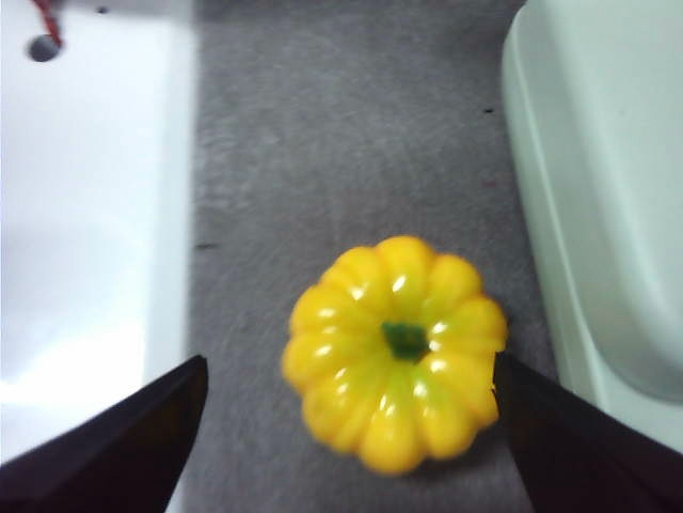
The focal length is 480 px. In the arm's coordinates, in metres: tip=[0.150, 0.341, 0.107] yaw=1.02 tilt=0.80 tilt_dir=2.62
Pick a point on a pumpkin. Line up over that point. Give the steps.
Pumpkin: pixel (395, 346)
Going straight down, the gripper lands at: (354, 390)
Error right in the picture ≈ 0.013 m
Error up in the picture ≈ 0.014 m
Picture right, in the arm's axes = (cos(yaw), sin(yaw)) = (cos(1.02), sin(1.02)) = (0.523, 0.852)
Picture up, in the arm's axes = (-sin(yaw), cos(yaw)) = (-0.852, 0.523)
Move = error right · picture right + error up · picture up = 0.013 · (0.523, 0.852) + 0.014 · (-0.852, 0.523) = (-0.005, 0.018) m
Goal = tip + move = (0.150, 0.341) + (-0.005, 0.018) = (0.145, 0.359) m
Distance to move = √((-0.005)² + 0.018²) = 0.019 m
Lined up before moving (within 0.02 m)? 0.019 < 0.02, so yes
